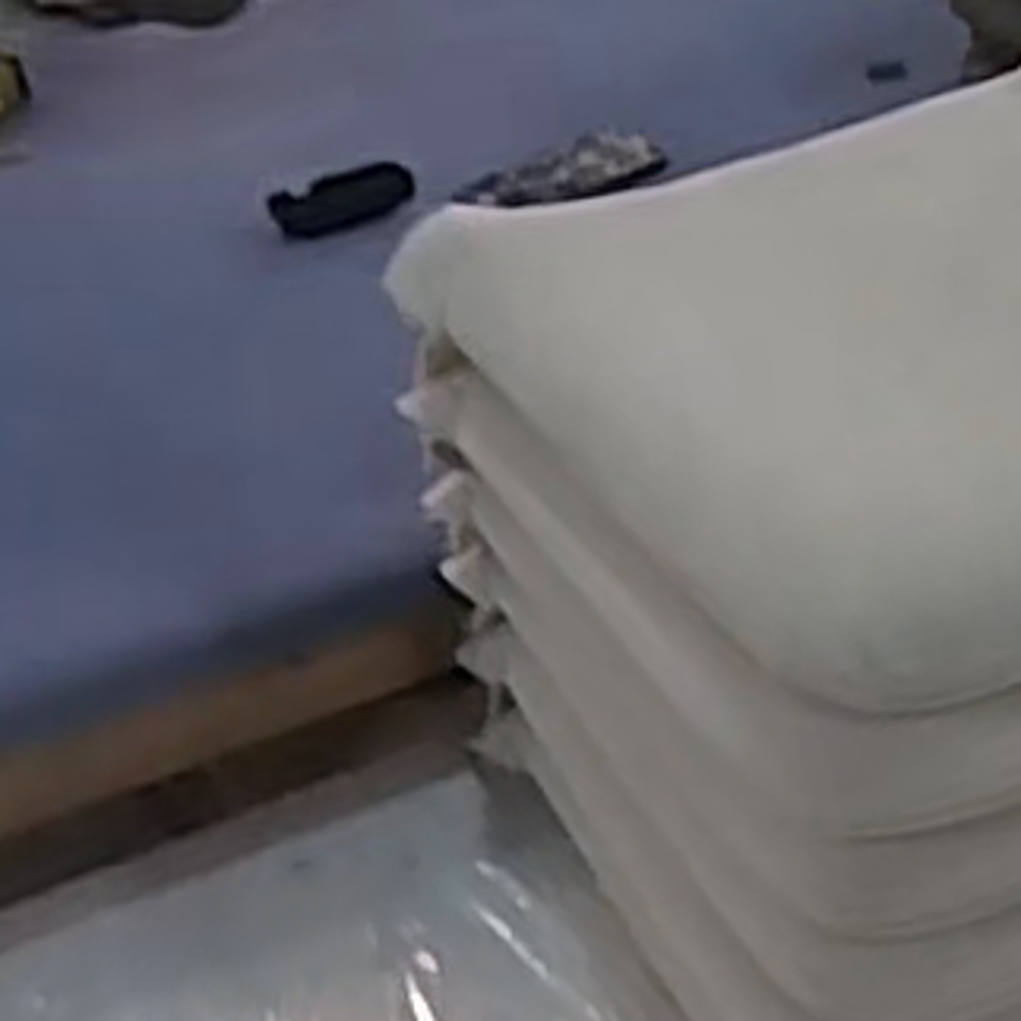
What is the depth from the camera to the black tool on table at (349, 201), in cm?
159.5
